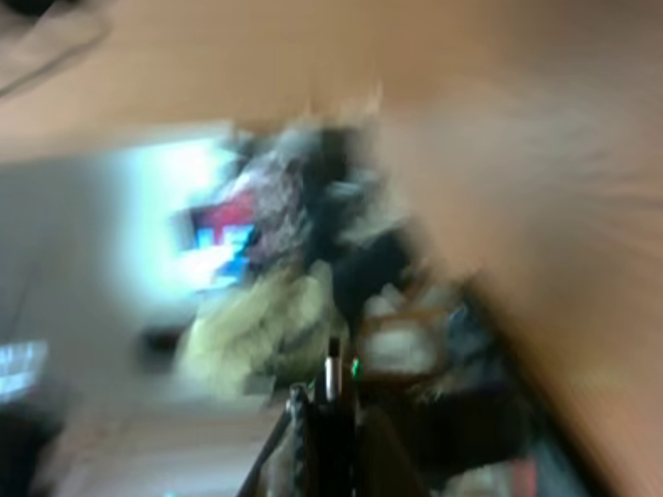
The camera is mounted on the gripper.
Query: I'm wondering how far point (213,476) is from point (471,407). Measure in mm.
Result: 193 millimetres
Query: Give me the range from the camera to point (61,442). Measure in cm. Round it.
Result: 34 centimetres
